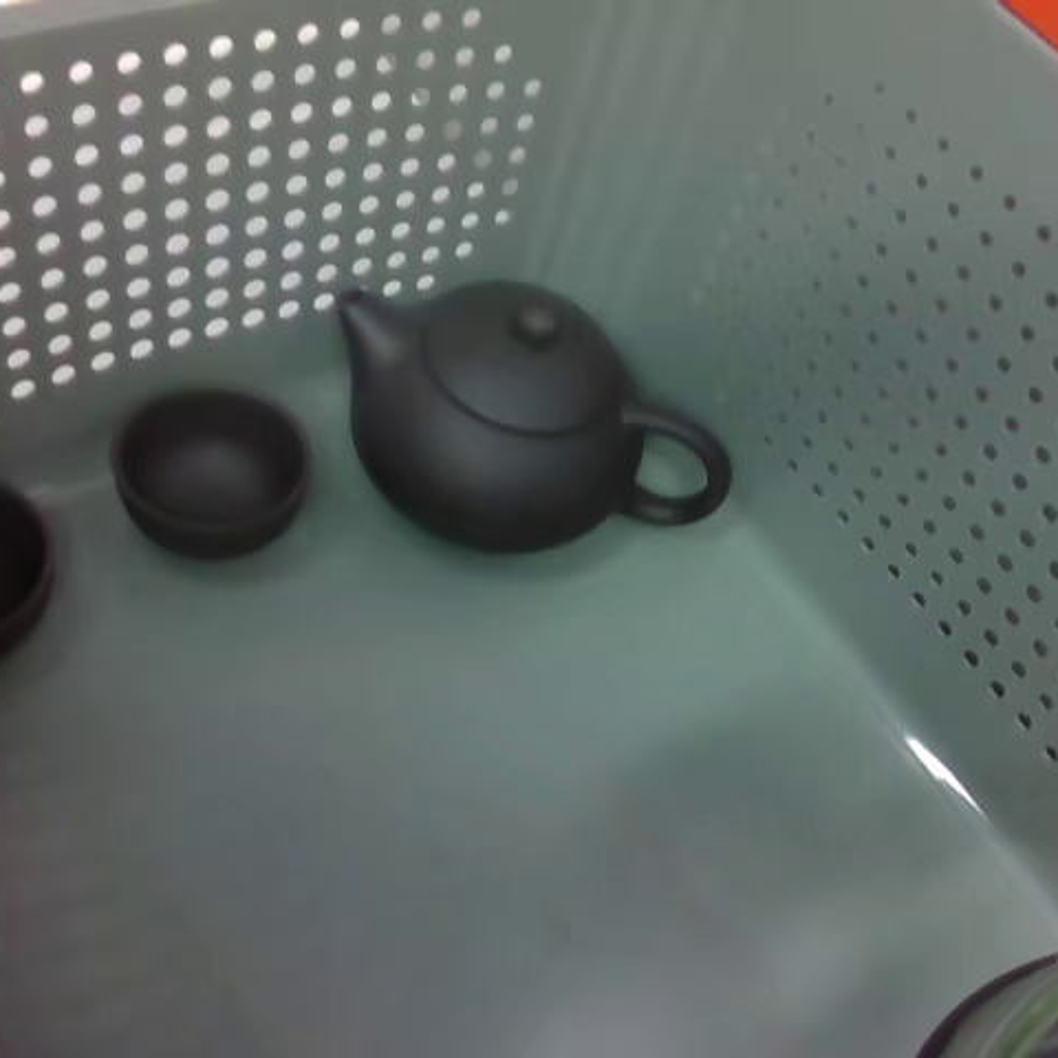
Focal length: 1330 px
[request] Not the length, the width: how wide is the black teapot in cm? No need to be exact. Just the number.
[reply] 8
